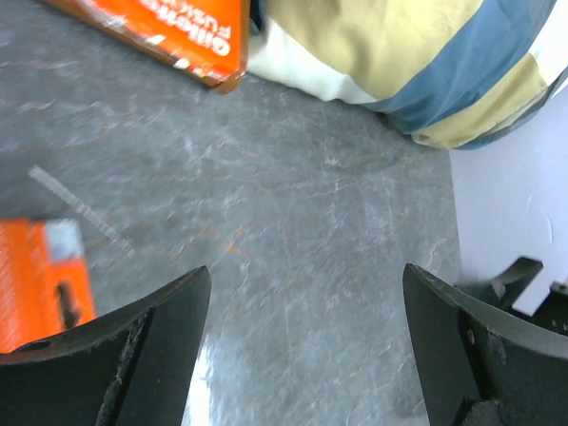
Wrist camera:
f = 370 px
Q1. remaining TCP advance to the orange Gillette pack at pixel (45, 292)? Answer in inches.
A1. 0.3

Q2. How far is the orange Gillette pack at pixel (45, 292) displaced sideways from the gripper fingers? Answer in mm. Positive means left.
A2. +123

